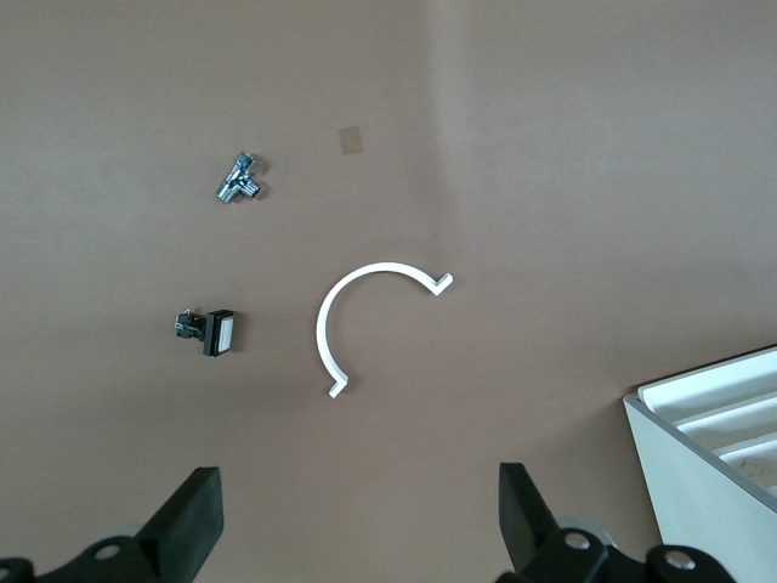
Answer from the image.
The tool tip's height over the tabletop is 39.4 cm.
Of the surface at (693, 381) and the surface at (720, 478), the surface at (693, 381) is lower.
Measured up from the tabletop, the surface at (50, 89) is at 0.0 cm.
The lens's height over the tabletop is 54.8 cm.
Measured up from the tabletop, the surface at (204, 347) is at 2.9 cm.
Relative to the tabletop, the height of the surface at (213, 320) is 2.8 cm.
